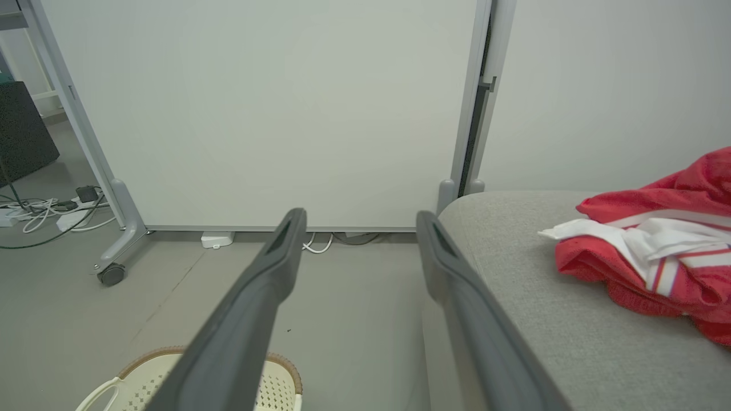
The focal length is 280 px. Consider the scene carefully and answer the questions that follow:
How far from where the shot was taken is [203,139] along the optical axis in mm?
714

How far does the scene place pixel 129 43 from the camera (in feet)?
1.966

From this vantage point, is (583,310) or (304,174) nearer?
(583,310)

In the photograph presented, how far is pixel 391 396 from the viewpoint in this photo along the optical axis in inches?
20.16

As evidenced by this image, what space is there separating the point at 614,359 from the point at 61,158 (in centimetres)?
248.6

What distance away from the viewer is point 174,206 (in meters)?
0.827

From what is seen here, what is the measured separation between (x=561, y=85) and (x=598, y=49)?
0.313 feet

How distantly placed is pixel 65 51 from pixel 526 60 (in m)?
1.053

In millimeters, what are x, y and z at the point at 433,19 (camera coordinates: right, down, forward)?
(144, -377, 562)

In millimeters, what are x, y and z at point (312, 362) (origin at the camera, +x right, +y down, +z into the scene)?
(-104, 329, 571)

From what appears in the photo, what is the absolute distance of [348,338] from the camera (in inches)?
24.25

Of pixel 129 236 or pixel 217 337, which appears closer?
pixel 217 337

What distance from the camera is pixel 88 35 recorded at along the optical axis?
1.939ft

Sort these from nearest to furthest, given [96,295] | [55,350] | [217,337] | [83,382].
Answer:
[217,337] → [83,382] → [55,350] → [96,295]

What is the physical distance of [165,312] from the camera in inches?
26.76

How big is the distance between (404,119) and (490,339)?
65.6 centimetres

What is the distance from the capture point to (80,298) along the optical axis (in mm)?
713

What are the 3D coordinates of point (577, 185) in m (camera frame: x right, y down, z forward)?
(0.582, -0.048, 0.741)

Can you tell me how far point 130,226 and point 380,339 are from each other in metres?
0.820

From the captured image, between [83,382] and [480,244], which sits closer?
[480,244]

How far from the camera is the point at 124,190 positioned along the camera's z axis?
31.47 inches

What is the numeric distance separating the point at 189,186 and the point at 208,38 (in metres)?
0.399

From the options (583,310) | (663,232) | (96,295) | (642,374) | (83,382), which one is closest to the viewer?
(642,374)
